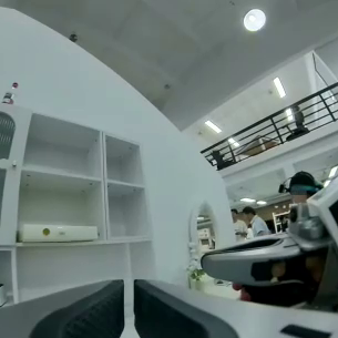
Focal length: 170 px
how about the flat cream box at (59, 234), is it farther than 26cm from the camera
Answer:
Yes
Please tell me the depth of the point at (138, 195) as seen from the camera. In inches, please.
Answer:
Close to 40.4in.
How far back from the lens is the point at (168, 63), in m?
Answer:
Close to 4.786m.
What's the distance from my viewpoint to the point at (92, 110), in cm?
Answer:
I'd estimate 125.3cm.
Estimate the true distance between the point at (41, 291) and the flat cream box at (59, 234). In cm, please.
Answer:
They're about 40.4cm apart.
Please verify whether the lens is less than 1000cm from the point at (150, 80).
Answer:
Yes
